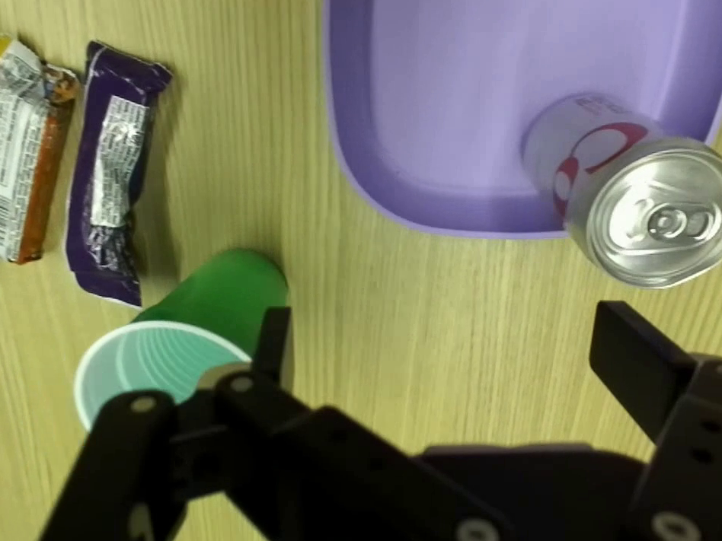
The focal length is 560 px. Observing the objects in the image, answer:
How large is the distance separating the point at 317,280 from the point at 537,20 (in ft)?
0.602

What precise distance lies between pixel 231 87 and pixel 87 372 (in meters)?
0.163

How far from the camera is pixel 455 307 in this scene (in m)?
0.344

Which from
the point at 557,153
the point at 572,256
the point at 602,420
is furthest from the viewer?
the point at 602,420

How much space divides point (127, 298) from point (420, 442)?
21.6cm

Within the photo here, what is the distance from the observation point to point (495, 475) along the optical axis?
0.301 feet

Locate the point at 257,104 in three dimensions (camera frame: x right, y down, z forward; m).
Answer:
(-0.057, -0.090, 0.301)

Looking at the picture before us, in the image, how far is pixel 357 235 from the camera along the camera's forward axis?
32.9 cm

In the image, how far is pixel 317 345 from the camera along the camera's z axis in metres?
0.362

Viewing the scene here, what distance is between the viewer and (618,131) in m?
0.219

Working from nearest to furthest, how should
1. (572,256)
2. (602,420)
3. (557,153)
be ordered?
(557,153) < (572,256) < (602,420)

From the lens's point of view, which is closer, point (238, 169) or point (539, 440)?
point (238, 169)

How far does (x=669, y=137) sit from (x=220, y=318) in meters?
0.183

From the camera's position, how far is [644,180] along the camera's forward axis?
194 millimetres

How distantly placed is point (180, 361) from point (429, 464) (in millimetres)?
211

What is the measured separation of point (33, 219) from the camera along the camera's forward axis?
0.321 metres

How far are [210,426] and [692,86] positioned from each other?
278 millimetres

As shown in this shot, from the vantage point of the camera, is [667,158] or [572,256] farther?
[572,256]

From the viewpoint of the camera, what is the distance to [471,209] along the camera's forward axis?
30.7 centimetres

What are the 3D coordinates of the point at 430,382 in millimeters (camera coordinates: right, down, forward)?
(45, 73, 368)

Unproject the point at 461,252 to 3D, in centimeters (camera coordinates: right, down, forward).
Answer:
(5.8, -1.0, 33.0)

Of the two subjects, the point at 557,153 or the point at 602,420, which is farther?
the point at 602,420

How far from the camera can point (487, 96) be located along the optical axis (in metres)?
0.291
